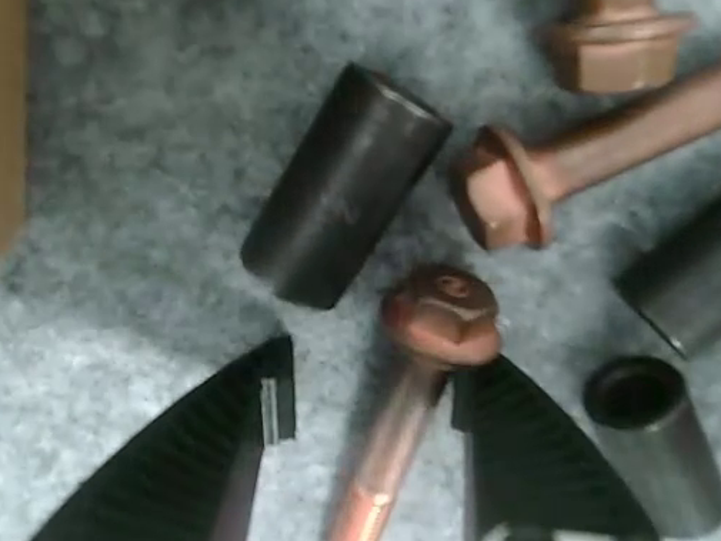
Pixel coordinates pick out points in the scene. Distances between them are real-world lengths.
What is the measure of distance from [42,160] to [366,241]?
0.174 feet

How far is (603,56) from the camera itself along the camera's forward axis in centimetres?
8.6

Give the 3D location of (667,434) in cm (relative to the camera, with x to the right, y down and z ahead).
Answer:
(5.4, 2.9, 11.7)

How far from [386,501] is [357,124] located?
77 millimetres

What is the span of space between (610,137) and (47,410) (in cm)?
10.9

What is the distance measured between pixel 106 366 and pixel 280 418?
0.03 meters

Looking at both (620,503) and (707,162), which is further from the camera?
(707,162)

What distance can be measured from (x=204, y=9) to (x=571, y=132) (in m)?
0.06

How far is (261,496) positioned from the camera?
13.6 cm

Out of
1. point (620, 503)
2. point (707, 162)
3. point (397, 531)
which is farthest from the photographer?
point (397, 531)

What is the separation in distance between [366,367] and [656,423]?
2.02 inches

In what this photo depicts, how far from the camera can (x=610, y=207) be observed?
4.47 inches

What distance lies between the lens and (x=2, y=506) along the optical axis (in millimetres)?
130

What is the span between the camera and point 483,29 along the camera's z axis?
0.10 meters

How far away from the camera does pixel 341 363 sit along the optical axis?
12.2 centimetres

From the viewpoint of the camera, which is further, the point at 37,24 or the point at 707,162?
the point at 707,162

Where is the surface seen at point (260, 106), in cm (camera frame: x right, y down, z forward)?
(-1.6, -2.6, 9.9)

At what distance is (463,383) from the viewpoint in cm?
11.5

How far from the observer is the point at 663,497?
0.412ft

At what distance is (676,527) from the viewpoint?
0.13 meters

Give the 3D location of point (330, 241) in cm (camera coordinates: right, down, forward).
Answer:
(-0.4, -0.4, 9.2)

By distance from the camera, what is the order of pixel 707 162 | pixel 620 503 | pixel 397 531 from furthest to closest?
pixel 397 531 → pixel 707 162 → pixel 620 503

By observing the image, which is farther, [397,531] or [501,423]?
[397,531]
